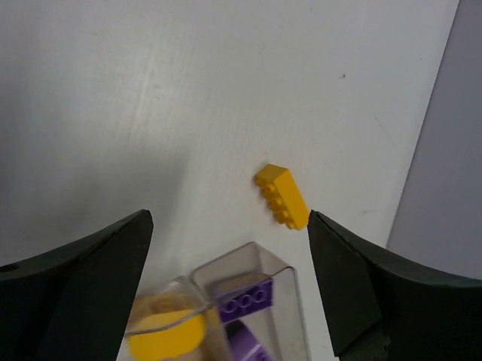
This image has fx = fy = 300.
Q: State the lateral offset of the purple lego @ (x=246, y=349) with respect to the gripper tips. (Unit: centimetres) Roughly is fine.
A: right by 1
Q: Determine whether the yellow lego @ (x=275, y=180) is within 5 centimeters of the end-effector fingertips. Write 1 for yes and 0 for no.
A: 0
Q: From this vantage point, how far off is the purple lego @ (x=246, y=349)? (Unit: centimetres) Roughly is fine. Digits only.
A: 28
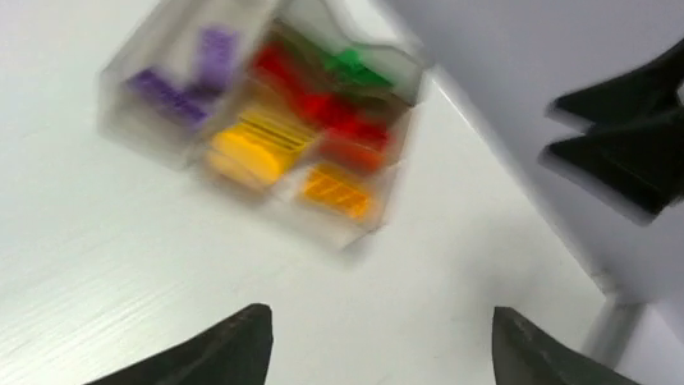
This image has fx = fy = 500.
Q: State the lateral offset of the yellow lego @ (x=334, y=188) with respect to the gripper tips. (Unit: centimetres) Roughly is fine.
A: left by 5
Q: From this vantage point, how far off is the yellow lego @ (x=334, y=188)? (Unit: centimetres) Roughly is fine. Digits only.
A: 47
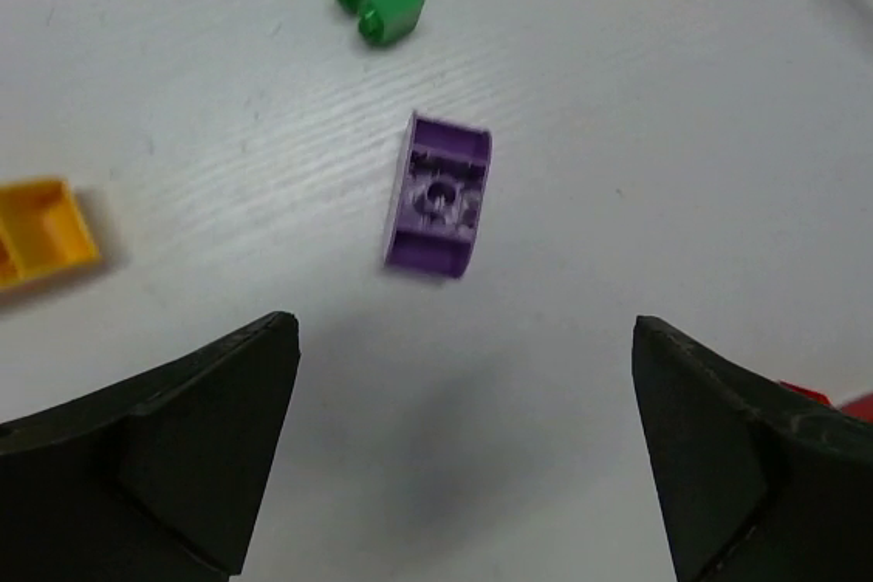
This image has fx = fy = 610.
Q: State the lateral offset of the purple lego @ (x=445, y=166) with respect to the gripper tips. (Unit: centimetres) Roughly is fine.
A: left by 1
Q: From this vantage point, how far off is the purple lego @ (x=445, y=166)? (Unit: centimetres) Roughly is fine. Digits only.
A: 24
